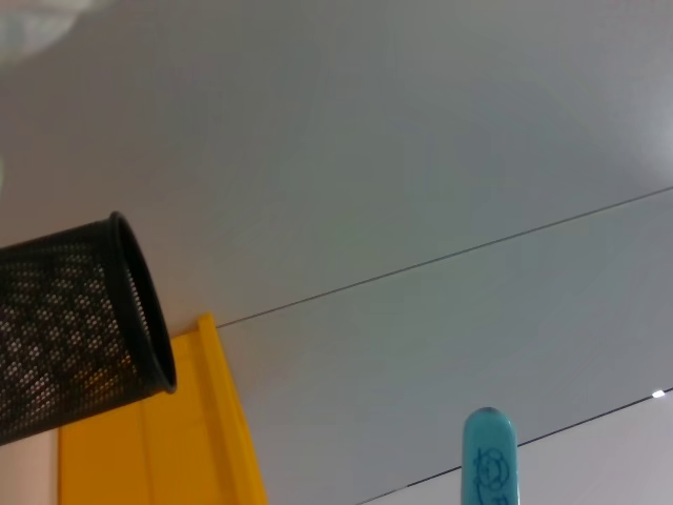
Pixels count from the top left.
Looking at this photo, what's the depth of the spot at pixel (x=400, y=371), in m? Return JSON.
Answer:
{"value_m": 0.63}
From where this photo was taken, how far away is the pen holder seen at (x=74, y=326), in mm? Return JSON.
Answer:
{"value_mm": 243}
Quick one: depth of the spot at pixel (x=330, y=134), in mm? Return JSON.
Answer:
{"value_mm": 423}
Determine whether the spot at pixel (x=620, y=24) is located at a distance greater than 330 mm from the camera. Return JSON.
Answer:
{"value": true}
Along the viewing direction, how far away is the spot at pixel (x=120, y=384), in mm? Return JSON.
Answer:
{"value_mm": 251}
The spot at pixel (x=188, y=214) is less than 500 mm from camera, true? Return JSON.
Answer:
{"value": true}
